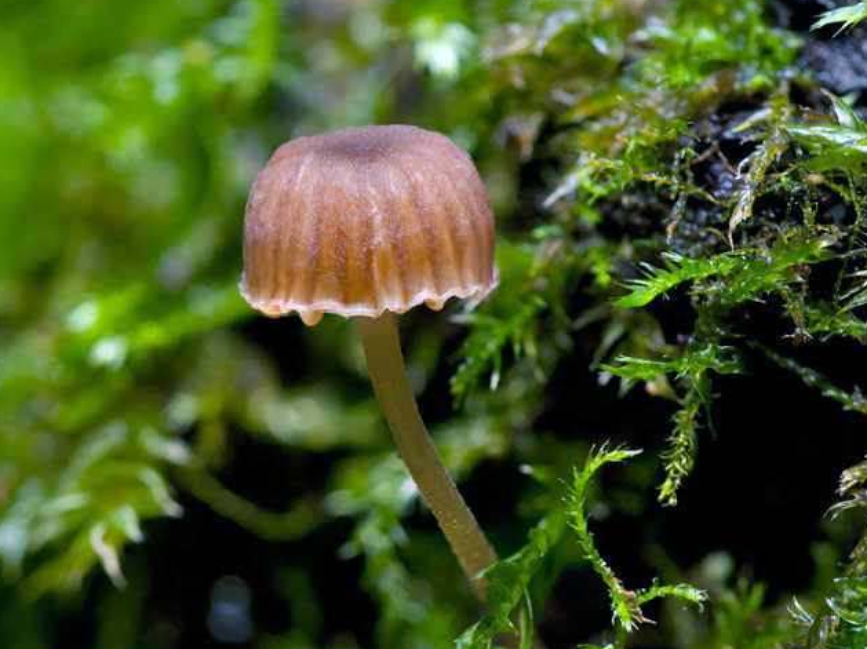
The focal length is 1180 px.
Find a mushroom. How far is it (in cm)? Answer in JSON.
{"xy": [376, 266], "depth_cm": 3.4}
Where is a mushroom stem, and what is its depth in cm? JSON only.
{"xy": [430, 467], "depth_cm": 3.9}
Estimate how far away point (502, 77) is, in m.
0.047
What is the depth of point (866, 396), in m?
0.038
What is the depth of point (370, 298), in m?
0.034
